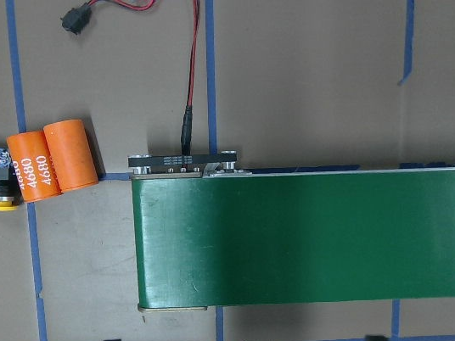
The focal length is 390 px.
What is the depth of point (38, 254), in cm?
52.3
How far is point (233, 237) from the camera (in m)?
0.44
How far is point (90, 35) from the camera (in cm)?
48.1
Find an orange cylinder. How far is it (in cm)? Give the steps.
Position in the image: (66, 136)
Endpoints: (62, 122), (80, 188)
Apparent size = √((80 - 62)² + (188 - 122)²) = 68 px
True size ≈ 7.9 cm
Depth = focal length × true size / apparent size = 390 × 7.9 / 68 = 45.3 cm
